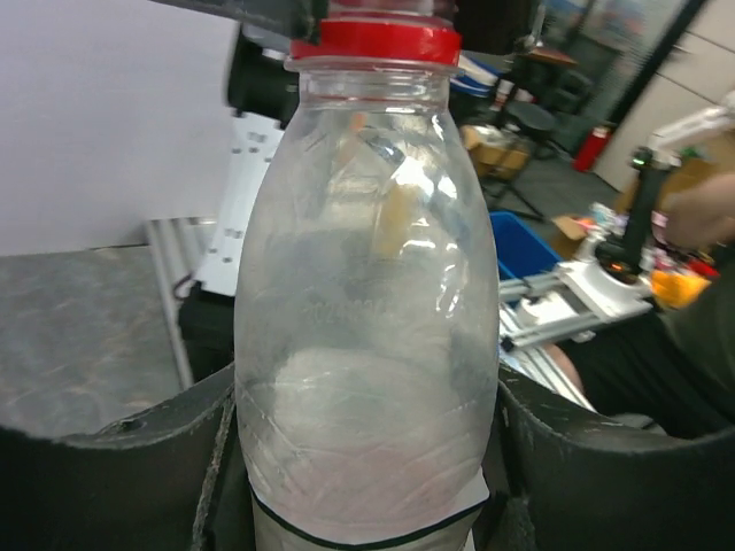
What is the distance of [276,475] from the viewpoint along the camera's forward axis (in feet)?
0.270

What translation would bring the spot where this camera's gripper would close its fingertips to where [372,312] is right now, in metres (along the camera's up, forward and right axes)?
(0.013, -0.074, 0.001)

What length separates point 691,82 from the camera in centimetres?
325.1

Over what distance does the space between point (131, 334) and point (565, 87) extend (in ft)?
10.337

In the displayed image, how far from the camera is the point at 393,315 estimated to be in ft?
0.247

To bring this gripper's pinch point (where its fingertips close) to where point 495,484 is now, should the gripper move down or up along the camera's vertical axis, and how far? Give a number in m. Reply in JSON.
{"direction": "down", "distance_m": 0.027}

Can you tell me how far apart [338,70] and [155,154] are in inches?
27.70

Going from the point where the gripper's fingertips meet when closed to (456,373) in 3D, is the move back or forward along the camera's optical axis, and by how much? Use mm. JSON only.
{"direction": "back", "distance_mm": 67}

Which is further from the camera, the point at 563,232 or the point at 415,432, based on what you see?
the point at 563,232

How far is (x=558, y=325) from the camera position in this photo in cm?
85.1

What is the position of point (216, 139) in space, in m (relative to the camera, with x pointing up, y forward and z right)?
(0.218, 0.709, -0.250)

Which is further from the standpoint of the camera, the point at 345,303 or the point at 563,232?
the point at 563,232

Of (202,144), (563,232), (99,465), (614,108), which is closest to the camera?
(99,465)

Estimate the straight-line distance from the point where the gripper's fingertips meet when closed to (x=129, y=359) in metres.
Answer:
0.524

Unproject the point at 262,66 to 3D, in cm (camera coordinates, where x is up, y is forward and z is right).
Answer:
(21.8, 46.1, -11.6)

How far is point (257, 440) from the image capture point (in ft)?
0.276

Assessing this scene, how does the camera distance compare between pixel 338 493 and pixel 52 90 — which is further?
pixel 52 90

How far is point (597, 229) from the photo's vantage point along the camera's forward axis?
2.437 m

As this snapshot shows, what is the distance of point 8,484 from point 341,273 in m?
0.049

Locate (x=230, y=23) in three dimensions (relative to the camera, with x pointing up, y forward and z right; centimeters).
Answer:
(34.4, 60.4, -19.6)

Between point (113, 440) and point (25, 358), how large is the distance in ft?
1.971

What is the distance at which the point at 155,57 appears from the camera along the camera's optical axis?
590mm

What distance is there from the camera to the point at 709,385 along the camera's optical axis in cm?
84.2

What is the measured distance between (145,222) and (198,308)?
35.1 cm

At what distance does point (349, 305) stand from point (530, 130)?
2699mm

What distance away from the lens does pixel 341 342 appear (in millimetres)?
76

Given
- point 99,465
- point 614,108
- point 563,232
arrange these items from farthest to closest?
point 614,108 → point 563,232 → point 99,465
